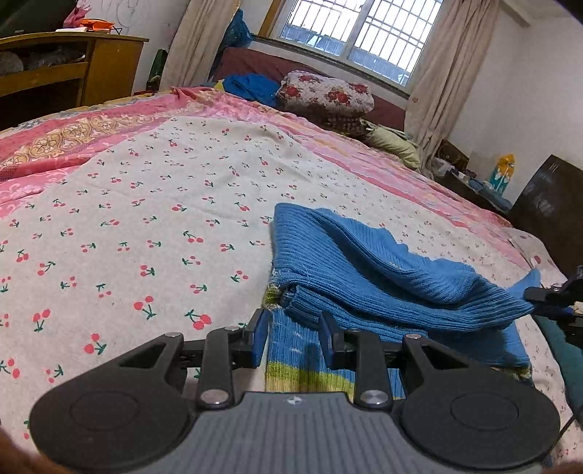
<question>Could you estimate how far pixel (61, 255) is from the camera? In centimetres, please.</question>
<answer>15.5</answer>
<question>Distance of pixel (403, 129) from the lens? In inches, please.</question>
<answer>76.7</answer>
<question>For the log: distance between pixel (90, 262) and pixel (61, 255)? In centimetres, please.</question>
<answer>3.0</answer>
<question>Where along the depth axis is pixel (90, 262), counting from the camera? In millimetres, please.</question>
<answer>163</answer>
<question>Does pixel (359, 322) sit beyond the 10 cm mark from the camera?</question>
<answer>yep</answer>
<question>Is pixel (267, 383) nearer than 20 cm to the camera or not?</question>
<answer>yep</answer>
